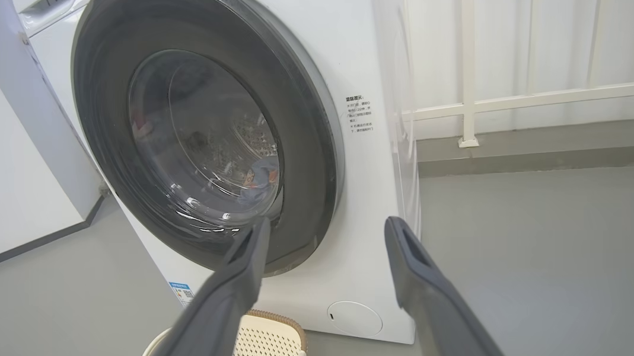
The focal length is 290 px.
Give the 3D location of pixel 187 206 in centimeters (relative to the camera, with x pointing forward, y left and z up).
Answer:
(53.4, 23.8, -5.3)

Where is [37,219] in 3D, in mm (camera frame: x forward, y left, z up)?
(1301, 1297, -193)

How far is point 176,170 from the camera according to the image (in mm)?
539

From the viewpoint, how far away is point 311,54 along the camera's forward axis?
338 mm

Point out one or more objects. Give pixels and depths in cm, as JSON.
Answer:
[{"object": "washing machine door", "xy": [309, 143], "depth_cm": 34.2}, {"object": "grey floor", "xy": [561, 249], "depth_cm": 62.8}, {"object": "basket", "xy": [270, 343], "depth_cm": 52.3}, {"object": "clothes", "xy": [261, 173], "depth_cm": 54.4}]

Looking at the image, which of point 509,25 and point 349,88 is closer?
point 349,88

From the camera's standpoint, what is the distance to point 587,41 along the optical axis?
814 mm

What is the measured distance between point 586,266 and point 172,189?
0.835 metres

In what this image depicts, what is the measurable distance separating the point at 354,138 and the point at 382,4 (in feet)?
0.520

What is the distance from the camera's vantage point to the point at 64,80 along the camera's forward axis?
468 millimetres

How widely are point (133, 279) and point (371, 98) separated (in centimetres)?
101.3

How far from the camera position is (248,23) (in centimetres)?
30.4

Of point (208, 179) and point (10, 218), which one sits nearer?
point (208, 179)

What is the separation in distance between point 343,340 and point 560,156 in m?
0.907

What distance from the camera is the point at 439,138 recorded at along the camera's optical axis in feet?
3.460

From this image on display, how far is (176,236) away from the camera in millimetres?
536

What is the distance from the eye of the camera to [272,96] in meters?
0.343

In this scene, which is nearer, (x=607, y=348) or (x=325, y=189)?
(x=325, y=189)
